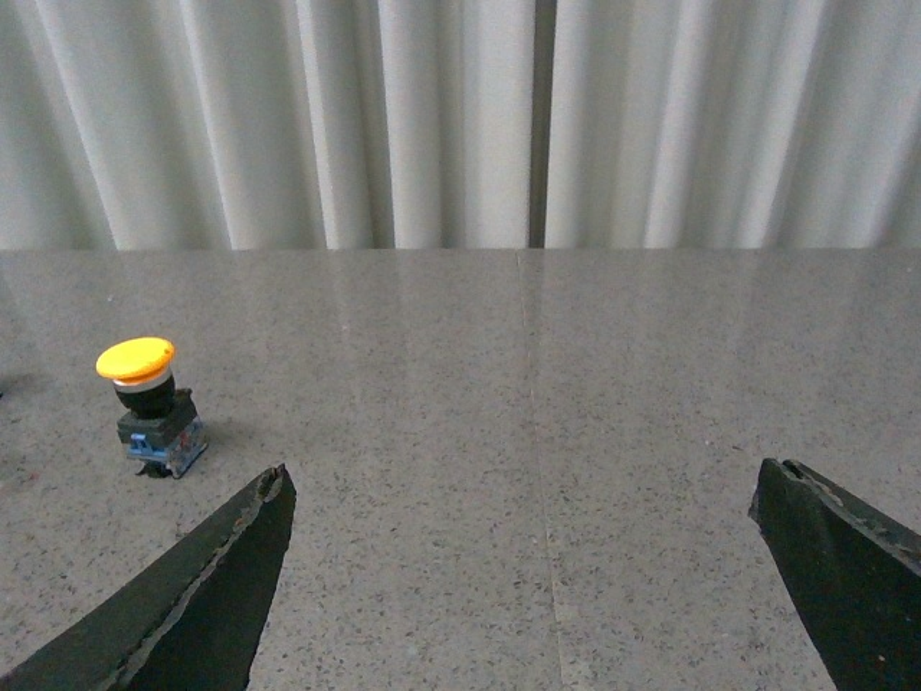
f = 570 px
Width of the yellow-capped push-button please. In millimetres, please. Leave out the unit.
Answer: 36
